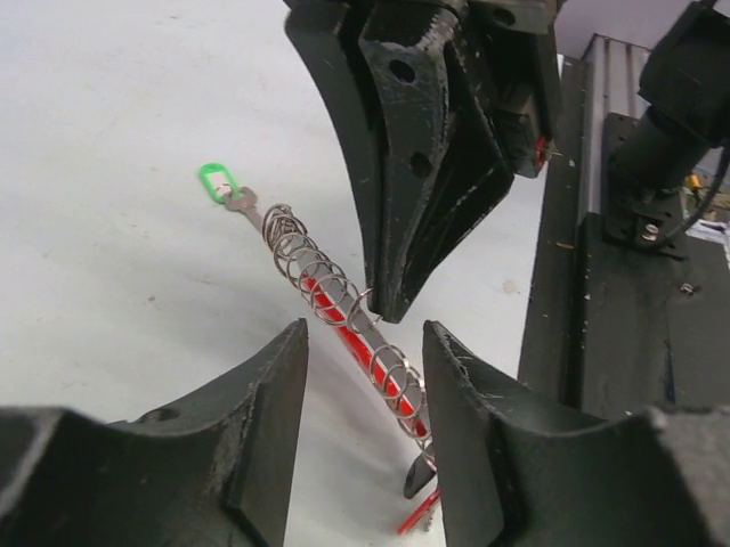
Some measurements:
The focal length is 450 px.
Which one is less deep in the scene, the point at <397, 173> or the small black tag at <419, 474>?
The point at <397, 173>
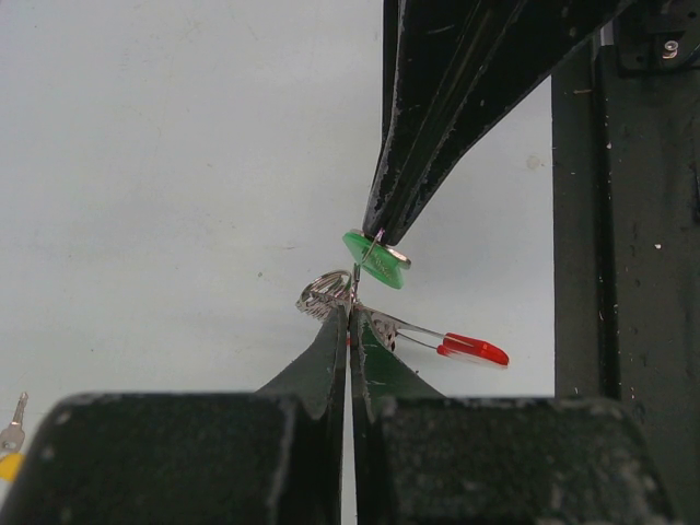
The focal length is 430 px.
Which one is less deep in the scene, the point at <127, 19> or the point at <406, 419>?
The point at <406, 419>
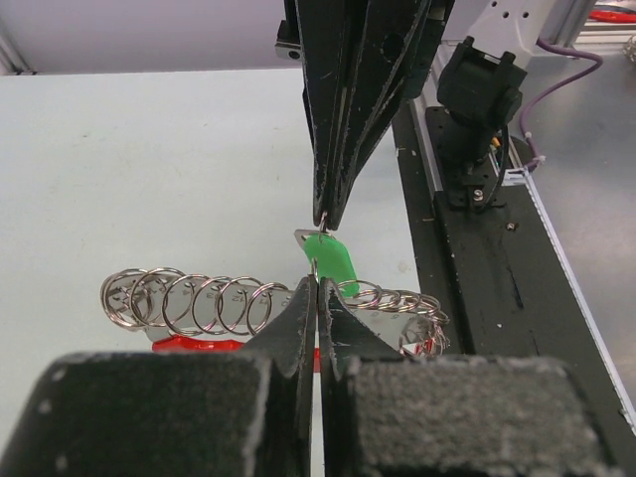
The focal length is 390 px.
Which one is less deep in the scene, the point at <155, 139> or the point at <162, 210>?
The point at <162, 210>
